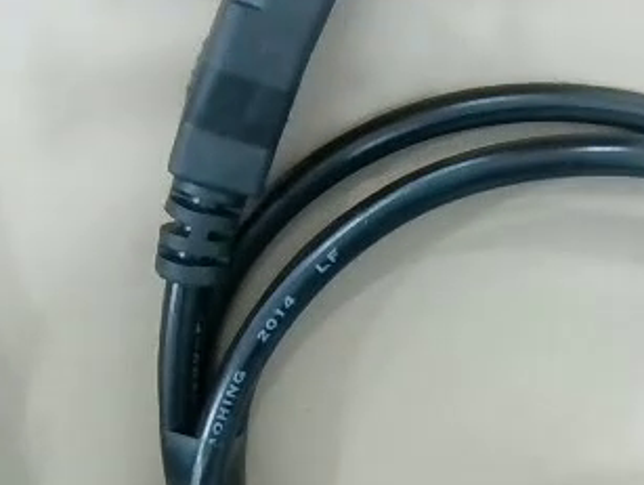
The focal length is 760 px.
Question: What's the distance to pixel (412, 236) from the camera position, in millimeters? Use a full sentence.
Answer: The z-distance from the camera to pixel (412, 236) is 131 millimeters.

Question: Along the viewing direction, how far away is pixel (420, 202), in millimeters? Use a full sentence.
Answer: Pixel (420, 202) has a depth from the camera of 121 millimeters.

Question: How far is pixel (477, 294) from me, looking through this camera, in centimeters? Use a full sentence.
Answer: Measured from the camera, pixel (477, 294) is 13.2 centimeters away.

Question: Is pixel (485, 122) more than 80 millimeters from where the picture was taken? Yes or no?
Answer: yes

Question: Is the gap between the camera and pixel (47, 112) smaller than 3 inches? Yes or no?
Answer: no

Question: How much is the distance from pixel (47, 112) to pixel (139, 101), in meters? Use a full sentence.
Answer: The actual distance between pixel (47, 112) and pixel (139, 101) is close to 0.017 meters.

